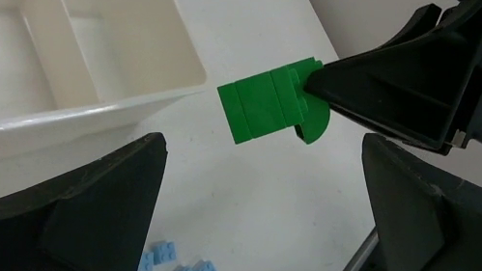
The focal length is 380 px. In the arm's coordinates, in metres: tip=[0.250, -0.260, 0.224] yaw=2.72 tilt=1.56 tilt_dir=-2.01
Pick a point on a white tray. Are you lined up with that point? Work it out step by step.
White tray: at (78, 7)
Going straight down, the gripper lands at: (62, 254)
Offset right in the image: about -0.064 m (as if seen from straight overhead; perspective puts the point's pixel right of the landing spot)
Offset up in the image: about 0.208 m
Image right, in the arm's axes = (cos(yaw), sin(yaw)) = (cos(2.72), sin(2.72)) = (-0.912, 0.409)
Image up, in the arm's axes = (-sin(yaw), cos(yaw)) = (-0.409, -0.912)
Move = offset right * image right + offset up * image up = -0.064 * (-0.912, 0.409) + 0.208 * (-0.409, -0.912) = (-0.027, -0.216) m
Target = tip + move = (0.250, -0.260) + (-0.027, -0.216) = (0.223, -0.476) m
Length of the move = sqrt((-0.027)^2 + (-0.216)^2) = 0.218 m
Lined up (within 0.02 m)? 0.218 >= 0.02, so no
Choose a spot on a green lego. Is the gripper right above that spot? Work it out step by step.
Green lego: at (265, 103)
Going straight down, the gripper lands at: (62, 254)
Offset right in the image: about 0.017 m
Offset up in the image: about 0.040 m
Image right, in the arm's axes = (cos(yaw), sin(yaw)) = (cos(2.72), sin(2.72)) = (-0.912, 0.409)
Image up, in the arm's axes = (-sin(yaw), cos(yaw)) = (-0.409, -0.912)
Move = offset right * image right + offset up * image up = 0.017 * (-0.912, 0.409) + 0.040 * (-0.409, -0.912) = (-0.032, -0.030) m
Target = tip + move = (0.250, -0.260) + (-0.032, -0.030) = (0.218, -0.290) m
Length of the move = sqrt((-0.032)^2 + (-0.030)^2) = 0.044 m
Lined up (within 0.02 m)? 0.044 >= 0.02, so no
